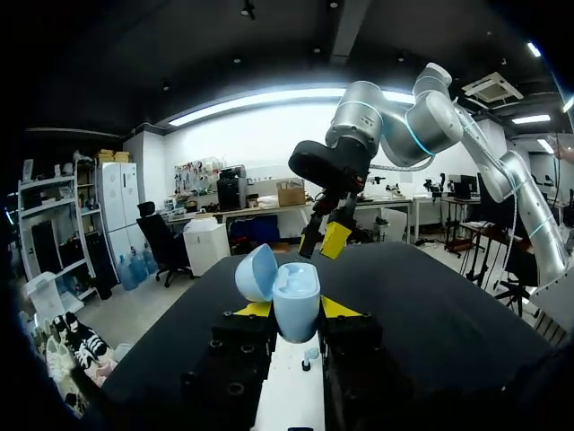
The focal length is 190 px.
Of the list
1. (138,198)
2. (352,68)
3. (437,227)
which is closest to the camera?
(352,68)

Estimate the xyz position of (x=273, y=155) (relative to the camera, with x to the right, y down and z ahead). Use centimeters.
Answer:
(-43.5, -116.7, 297.3)

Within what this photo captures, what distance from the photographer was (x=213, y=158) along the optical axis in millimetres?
2942

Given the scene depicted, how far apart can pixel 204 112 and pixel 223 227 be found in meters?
2.002

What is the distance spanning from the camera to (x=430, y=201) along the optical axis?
7.789ft

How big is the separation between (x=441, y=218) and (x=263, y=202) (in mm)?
3344

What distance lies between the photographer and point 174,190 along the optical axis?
3.105m

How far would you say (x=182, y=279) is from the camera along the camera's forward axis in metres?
2.122

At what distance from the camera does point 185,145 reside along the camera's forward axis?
9.724 ft

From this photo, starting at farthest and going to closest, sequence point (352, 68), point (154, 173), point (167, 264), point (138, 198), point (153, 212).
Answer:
point (154, 173), point (138, 198), point (352, 68), point (167, 264), point (153, 212)

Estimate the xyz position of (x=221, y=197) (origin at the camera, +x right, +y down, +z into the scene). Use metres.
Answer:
(-1.142, -0.412, 2.583)

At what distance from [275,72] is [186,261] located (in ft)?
10.269

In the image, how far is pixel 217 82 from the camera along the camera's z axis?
2.273 m

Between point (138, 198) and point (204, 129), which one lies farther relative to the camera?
point (204, 129)

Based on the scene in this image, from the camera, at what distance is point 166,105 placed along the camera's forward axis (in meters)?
2.305

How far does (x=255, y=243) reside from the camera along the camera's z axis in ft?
9.189

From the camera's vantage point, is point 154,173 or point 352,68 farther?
point 154,173

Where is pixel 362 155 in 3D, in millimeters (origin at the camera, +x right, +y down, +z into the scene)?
(97, -109, 267)

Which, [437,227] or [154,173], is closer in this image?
[154,173]

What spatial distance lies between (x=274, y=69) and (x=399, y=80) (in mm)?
2112

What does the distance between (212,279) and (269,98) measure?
113.46 inches

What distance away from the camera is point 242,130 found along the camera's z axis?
2914mm

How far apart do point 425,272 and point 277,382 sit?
1.367 ft
